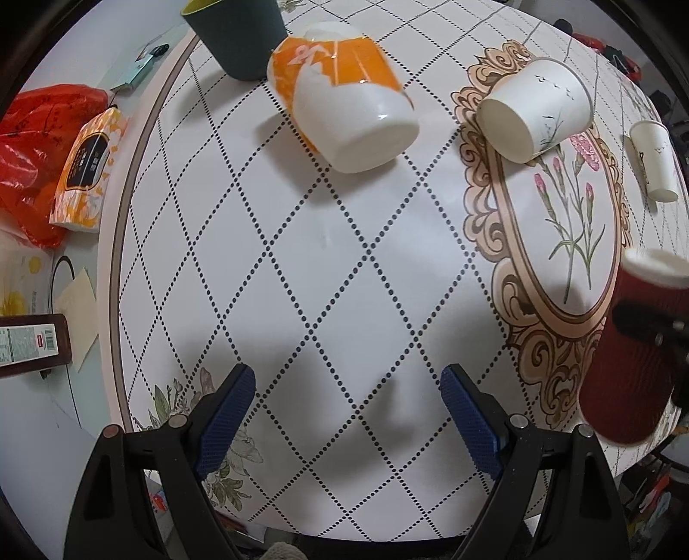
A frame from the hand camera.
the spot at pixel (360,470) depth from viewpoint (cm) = 18.5
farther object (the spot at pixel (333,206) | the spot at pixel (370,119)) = spot at pixel (333,206)
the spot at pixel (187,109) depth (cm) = 21.4
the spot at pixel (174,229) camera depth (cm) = 21.1
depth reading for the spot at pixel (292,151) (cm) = 19.7
